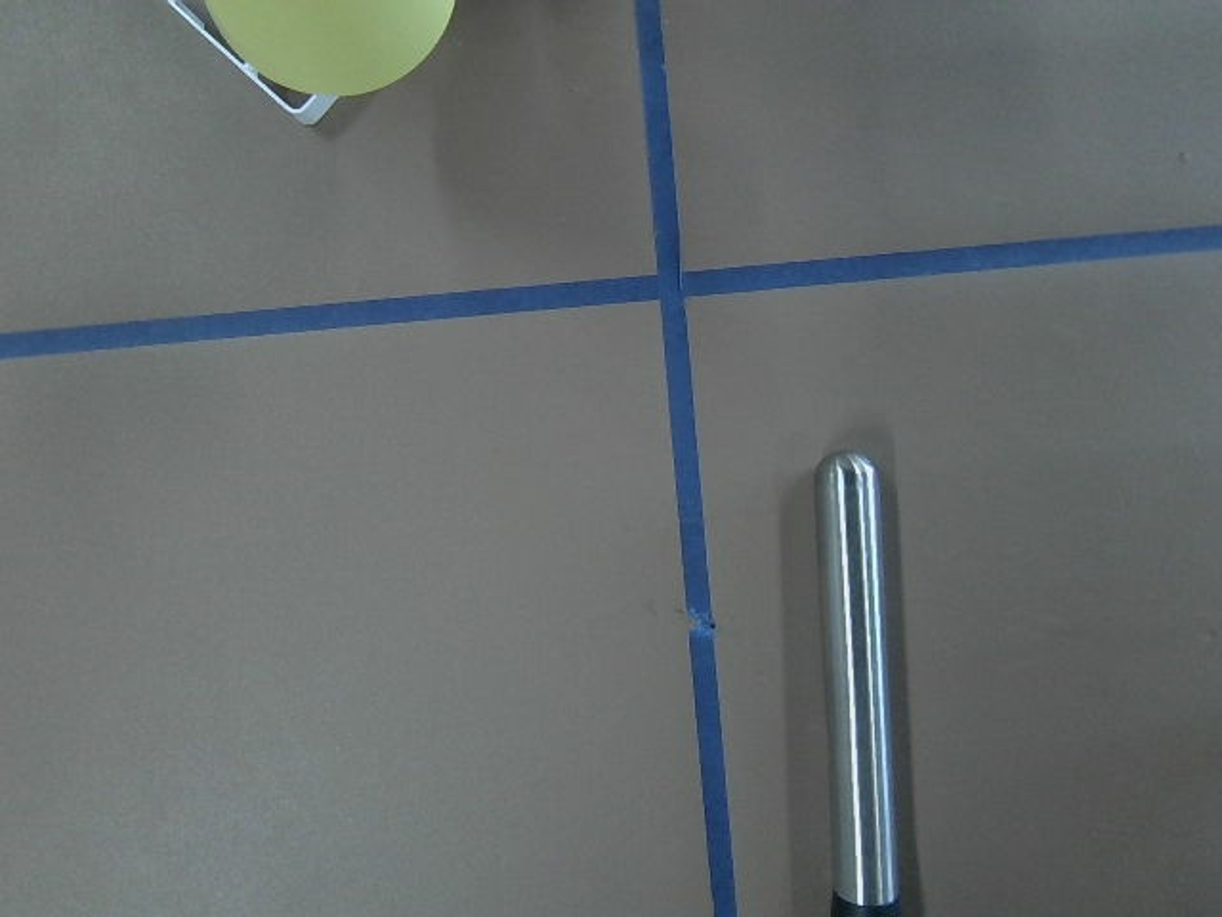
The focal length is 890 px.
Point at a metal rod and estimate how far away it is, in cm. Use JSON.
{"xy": [846, 478], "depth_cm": 33.9}
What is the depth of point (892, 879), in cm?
34.7
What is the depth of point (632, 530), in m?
0.356
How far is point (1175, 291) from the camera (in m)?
0.351
